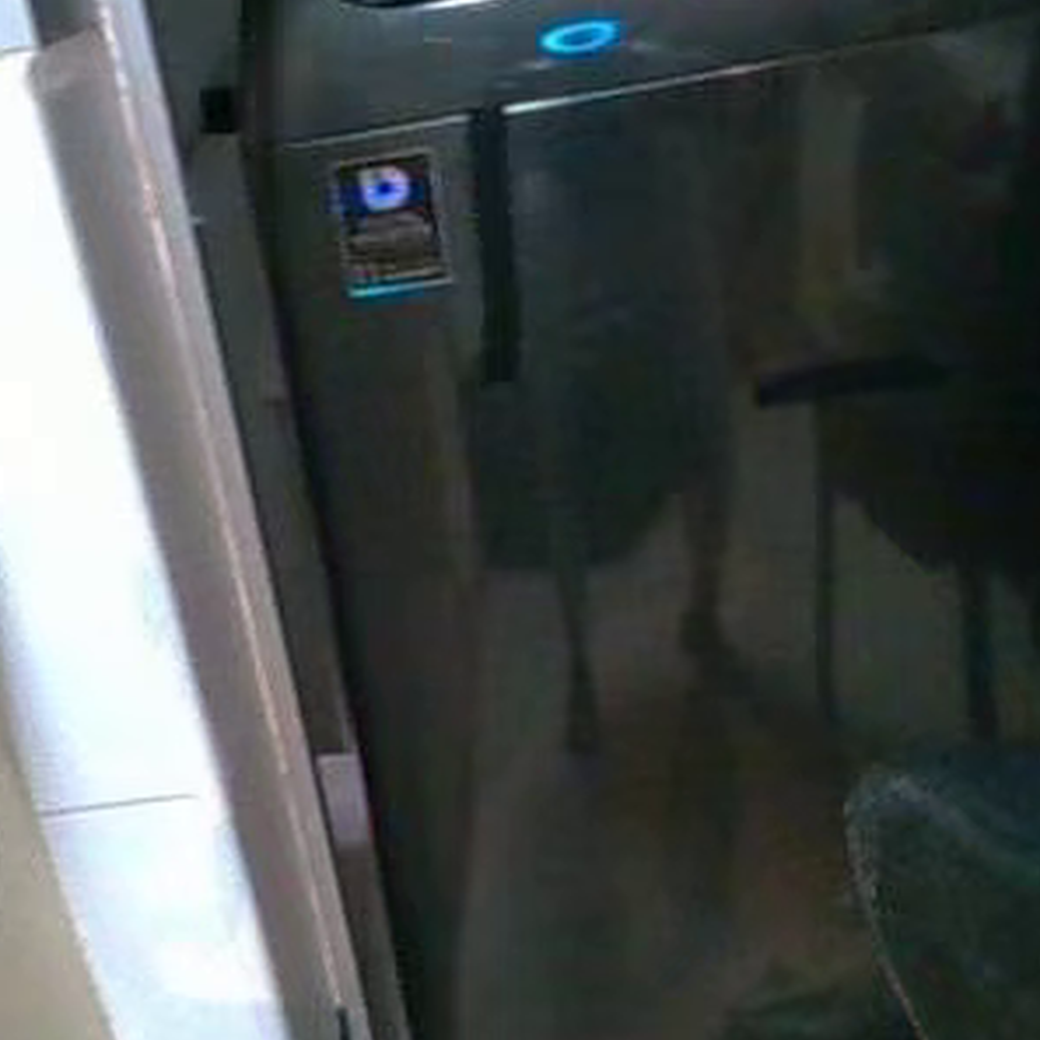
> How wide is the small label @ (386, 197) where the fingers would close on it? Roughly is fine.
Approx. 0.04 m
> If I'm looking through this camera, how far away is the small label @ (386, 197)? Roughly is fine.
Approx. 0.64 m
